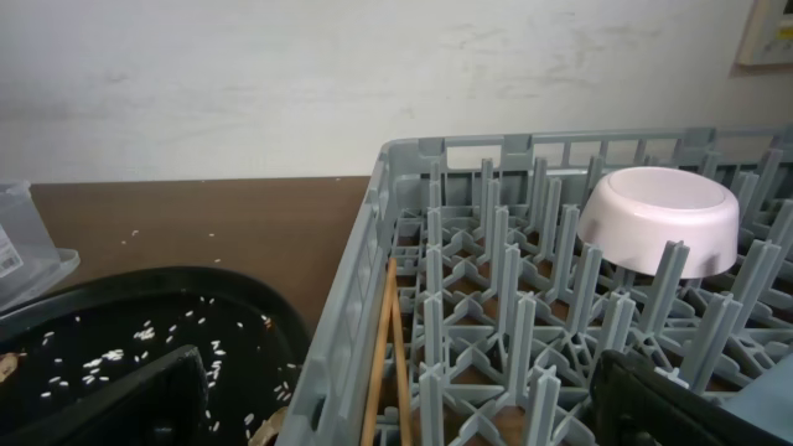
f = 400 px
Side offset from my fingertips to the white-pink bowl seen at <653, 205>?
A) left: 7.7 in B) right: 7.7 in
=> B
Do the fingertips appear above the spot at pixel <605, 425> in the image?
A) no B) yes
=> B
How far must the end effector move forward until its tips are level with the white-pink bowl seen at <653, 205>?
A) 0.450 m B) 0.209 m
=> B
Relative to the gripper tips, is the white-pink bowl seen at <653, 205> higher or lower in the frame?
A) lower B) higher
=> B
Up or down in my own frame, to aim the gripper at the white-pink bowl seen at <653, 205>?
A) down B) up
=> A
